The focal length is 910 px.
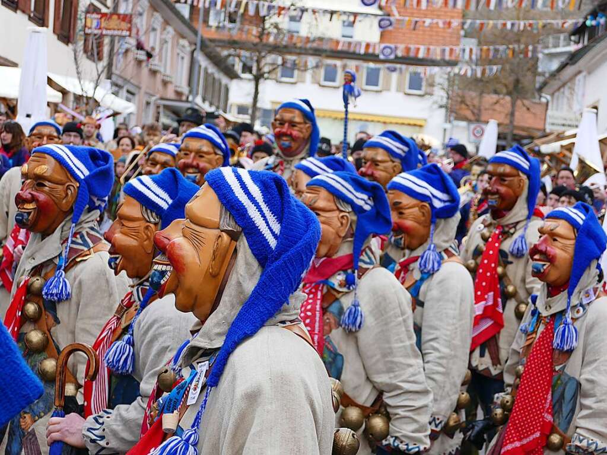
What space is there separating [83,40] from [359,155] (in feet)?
44.8

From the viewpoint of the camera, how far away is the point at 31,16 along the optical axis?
22.8 metres

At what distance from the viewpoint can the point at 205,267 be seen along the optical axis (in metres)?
2.67

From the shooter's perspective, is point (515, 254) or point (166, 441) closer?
point (166, 441)

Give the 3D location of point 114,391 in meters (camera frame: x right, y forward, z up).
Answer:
(-0.82, 3.97, -0.72)

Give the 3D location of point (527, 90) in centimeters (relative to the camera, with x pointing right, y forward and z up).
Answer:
(1050, 4259, 641)

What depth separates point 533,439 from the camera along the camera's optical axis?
501cm

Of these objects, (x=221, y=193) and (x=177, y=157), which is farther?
(x=177, y=157)

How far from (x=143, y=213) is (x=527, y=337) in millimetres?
2537

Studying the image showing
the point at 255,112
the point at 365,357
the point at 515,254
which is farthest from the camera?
the point at 255,112

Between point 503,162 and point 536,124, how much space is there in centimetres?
4674

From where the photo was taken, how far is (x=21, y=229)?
233 inches

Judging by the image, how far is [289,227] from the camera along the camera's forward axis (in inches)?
105

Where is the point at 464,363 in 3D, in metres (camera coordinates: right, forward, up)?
(0.93, 5.23, -0.78)

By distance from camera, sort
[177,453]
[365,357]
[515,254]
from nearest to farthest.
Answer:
[177,453] < [365,357] < [515,254]

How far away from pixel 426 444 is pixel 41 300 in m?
2.09

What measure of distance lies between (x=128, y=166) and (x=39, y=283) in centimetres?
597

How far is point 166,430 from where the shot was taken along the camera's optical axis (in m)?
2.67

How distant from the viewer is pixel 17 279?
4934 millimetres

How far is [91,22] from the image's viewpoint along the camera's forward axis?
786 inches

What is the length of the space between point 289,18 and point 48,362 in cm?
5005

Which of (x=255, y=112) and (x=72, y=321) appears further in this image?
(x=255, y=112)

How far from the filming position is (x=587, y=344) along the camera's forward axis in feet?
16.4
